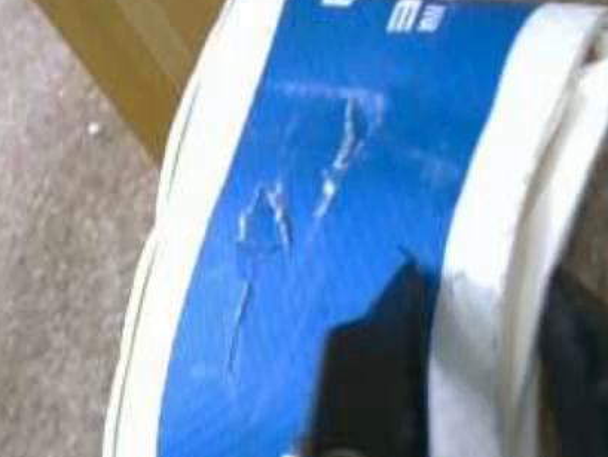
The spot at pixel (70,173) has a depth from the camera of thirty-one centimetres.
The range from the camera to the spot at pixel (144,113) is twenty-four centimetres.
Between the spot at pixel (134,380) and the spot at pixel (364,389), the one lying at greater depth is the spot at pixel (134,380).
